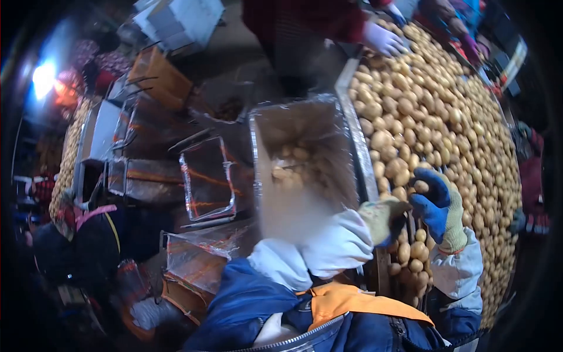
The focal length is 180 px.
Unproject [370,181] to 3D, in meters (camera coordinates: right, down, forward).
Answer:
(0.204, 0.020, 0.379)

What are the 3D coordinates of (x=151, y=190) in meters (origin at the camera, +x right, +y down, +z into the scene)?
(-0.778, 0.106, 0.862)

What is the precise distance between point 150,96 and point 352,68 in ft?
3.555

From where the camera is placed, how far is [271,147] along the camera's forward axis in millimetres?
639

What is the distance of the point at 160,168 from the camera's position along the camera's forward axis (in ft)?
3.023

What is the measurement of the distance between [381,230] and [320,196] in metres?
0.366

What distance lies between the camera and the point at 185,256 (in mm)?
678

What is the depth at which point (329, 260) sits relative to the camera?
0.268 metres

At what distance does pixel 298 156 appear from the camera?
69.3 cm

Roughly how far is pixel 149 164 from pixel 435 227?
1217 mm

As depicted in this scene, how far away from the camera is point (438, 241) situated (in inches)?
7.51

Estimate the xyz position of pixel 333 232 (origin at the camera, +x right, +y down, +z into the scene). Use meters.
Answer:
(0.088, 0.104, 0.290)

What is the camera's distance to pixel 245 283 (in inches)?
8.97

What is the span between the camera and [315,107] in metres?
0.466

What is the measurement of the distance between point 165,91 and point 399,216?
1.258 metres

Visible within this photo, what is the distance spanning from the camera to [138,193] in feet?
2.327
